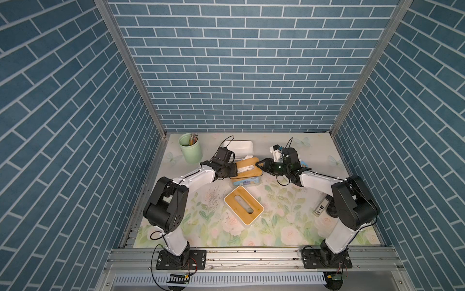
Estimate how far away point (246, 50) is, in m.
0.853
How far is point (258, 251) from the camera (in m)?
0.789
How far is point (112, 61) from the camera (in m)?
0.783
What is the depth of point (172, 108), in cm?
111.6
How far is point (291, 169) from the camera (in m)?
0.755
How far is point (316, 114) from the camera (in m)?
1.158
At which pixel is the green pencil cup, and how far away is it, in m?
(192, 153), 1.019 m
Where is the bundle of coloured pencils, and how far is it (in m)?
(193, 137), 0.958 m
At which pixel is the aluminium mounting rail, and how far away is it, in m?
(119, 261), 0.760 m
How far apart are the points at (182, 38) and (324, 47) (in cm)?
66.4
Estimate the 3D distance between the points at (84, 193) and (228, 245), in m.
0.590
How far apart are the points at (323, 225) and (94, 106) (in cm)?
110.4
